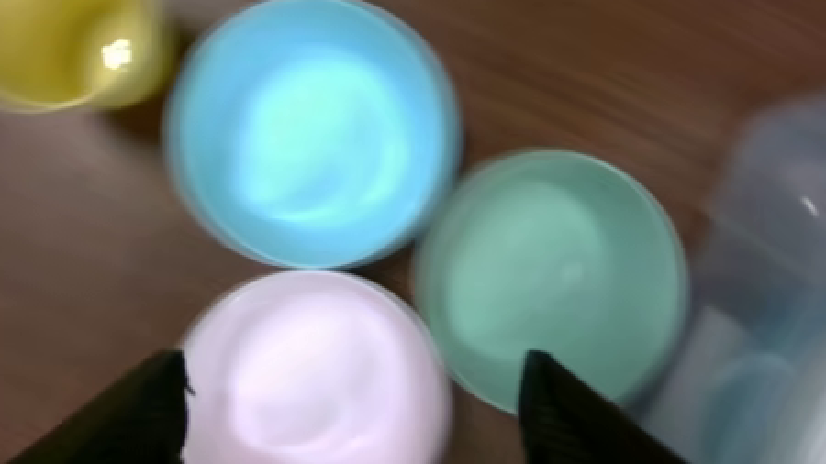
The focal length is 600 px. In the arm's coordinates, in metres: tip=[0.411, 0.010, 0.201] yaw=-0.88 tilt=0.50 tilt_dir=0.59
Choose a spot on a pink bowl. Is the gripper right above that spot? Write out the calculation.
Pink bowl: at (316, 386)
Going straight down, the gripper lands at: (332, 260)
Offset right in the picture ≈ -0.007 m
Offset up in the picture ≈ -0.070 m
Picture right, in the arm's axes = (cos(yaw), sin(yaw)) = (cos(-0.88), sin(-0.88)) = (0.637, -0.771)
Picture up, in the arm's axes = (-sin(yaw), cos(yaw)) = (0.771, 0.637)
Move = offset right × picture right + offset up × picture up = -0.007 × (0.637, -0.771) + (-0.070) × (0.771, 0.637) = (-0.058, -0.039) m
Target = tip + move = (0.411, 0.010) + (-0.058, -0.039) = (0.353, -0.029) m
Distance to move = √((-0.058)² + (-0.039)²) = 0.070 m
Lined up (within 0.02 m)? 0.070 ≥ 0.02, so no
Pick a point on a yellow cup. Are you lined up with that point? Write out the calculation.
Yellow cup: at (35, 6)
Going straight down, the gripper lands at: (332, 260)
Offset right in the picture ≈ -0.130 m
Offset up in the picture ≈ 0.108 m
Picture right, in the arm's axes = (cos(yaw), sin(yaw)) = (cos(-0.88), sin(-0.88)) = (0.637, -0.771)
Picture up, in the arm's axes = (-sin(yaw), cos(yaw)) = (0.771, 0.637)
Move = offset right × picture right + offset up × picture up = -0.130 × (0.637, -0.771) + 0.108 × (0.771, 0.637) = (0.000, 0.169) m
Target = tip + move = (0.411, 0.010) + (0.000, 0.169) = (0.411, 0.179) m
Distance to move = √(0.000² + 0.169²) = 0.169 m
Lined up (within 0.02 m)? 0.169 ≥ 0.02, so no
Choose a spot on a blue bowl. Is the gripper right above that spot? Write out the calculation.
Blue bowl: at (312, 129)
Going straight down, the gripper lands at: (332, 260)
Offset right in the picture ≈ -0.011 m
Offset up in the picture ≈ 0.061 m
Picture right, in the arm's axes = (cos(yaw), sin(yaw)) = (cos(-0.88), sin(-0.88)) = (0.637, -0.771)
Picture up, in the arm's axes = (-sin(yaw), cos(yaw)) = (0.771, 0.637)
Move = offset right × picture right + offset up × picture up = -0.011 × (0.637, -0.771) + 0.061 × (0.771, 0.637) = (0.040, 0.047) m
Target = tip + move = (0.411, 0.010) + (0.040, 0.047) = (0.451, 0.057) m
Distance to move = √(0.040² + 0.047²) = 0.062 m
Lined up (within 0.02 m)? 0.062 ≥ 0.02, so no
